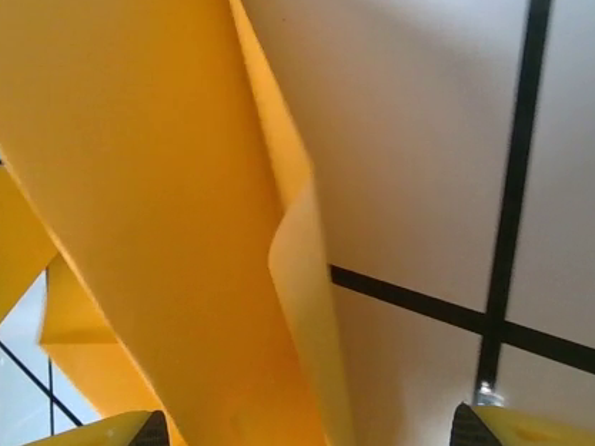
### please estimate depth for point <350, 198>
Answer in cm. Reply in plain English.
The camera is separated from point <350, 198> by 11.6 centimetres.

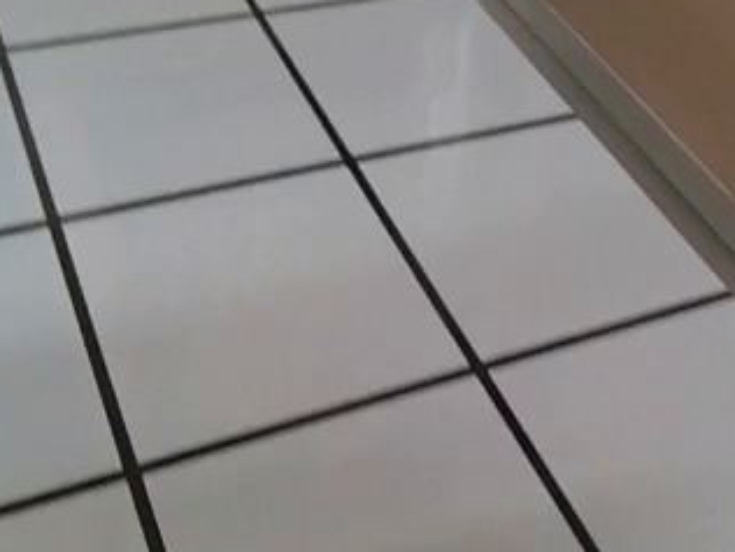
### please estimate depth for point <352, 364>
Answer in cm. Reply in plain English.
The camera is separated from point <352, 364> by 26.6 centimetres.

